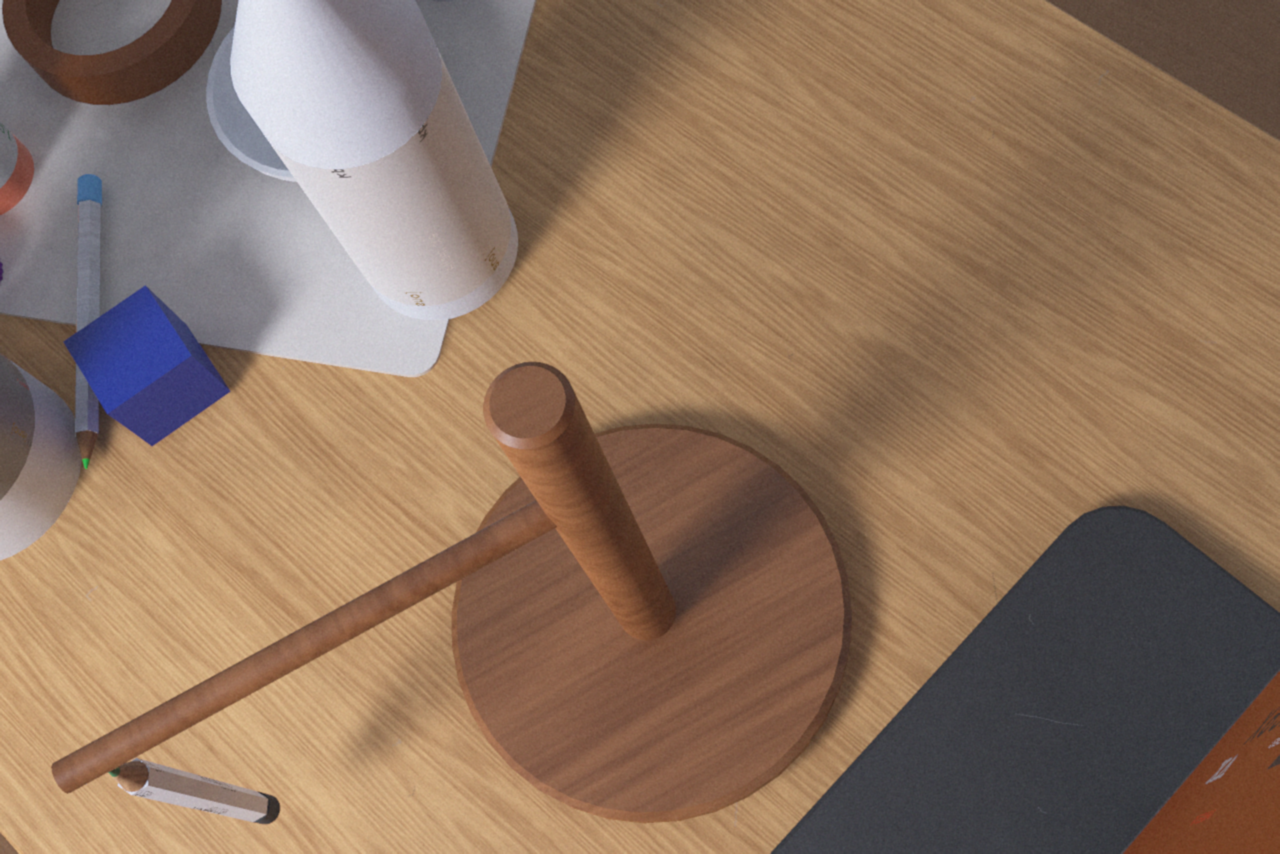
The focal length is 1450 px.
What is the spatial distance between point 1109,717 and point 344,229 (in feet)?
1.121

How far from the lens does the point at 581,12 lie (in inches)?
26.84

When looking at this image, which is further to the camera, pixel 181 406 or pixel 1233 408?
pixel 181 406

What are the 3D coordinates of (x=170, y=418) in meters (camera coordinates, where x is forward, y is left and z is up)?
(0.623, 0.201, 0.004)

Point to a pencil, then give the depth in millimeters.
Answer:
[195, 791], 469 millimeters

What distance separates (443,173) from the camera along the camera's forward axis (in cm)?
54.3

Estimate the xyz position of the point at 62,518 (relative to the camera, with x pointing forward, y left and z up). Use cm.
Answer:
(62.8, 25.0, -4.0)

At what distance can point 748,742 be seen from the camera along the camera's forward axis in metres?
0.544

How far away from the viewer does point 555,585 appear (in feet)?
1.884

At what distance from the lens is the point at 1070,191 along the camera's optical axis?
61.8 centimetres

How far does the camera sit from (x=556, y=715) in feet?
1.826

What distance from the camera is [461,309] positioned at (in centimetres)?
62.8

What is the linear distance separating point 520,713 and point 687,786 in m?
0.070

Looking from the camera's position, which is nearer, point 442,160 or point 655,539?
point 442,160

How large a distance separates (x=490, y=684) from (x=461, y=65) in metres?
0.293

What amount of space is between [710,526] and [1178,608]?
17.9 cm

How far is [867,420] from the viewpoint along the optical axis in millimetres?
595

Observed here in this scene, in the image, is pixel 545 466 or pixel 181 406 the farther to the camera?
pixel 181 406
